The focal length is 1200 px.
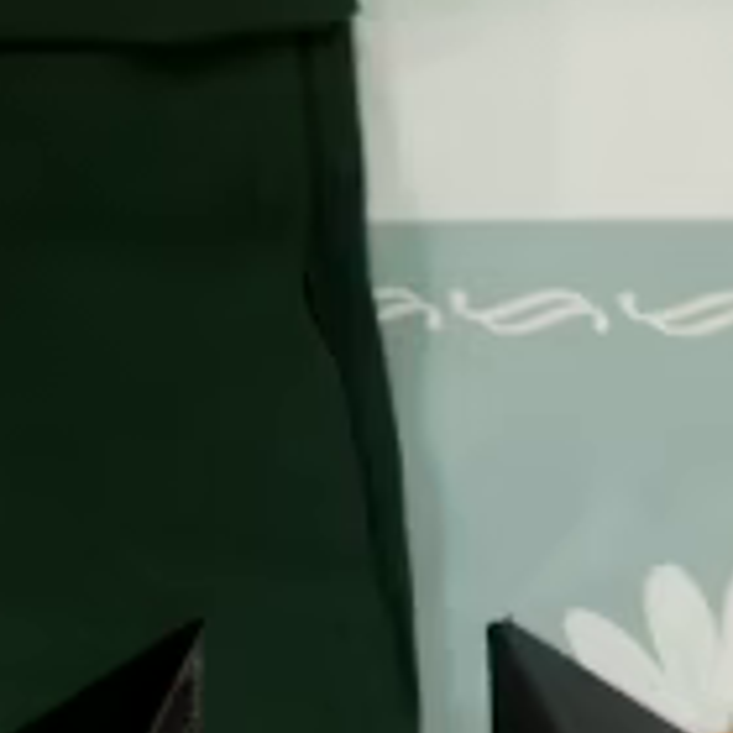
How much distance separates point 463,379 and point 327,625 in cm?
7.3

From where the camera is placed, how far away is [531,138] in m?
0.24

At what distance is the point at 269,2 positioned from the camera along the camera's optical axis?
9.77 inches

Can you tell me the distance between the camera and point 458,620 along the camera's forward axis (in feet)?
0.94

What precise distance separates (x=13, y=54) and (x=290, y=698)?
0.17 meters

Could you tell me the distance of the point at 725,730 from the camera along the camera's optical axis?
277mm

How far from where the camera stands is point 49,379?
11.36 inches

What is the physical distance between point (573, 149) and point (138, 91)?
9.4 centimetres

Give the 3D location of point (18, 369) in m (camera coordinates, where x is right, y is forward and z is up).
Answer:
(-0.085, 0.290, -0.001)

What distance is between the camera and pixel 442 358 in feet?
0.87

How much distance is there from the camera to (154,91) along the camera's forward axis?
0.26 metres

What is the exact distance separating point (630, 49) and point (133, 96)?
0.10 m

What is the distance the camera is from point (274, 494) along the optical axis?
283 millimetres

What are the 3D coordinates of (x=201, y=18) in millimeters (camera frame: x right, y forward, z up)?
(-34, 252, 72)

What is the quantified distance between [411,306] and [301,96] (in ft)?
0.17

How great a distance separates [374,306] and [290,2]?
65mm

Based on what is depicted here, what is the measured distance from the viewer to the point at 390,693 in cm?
29.4

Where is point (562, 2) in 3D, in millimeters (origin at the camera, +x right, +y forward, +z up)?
(38, 236, 70)
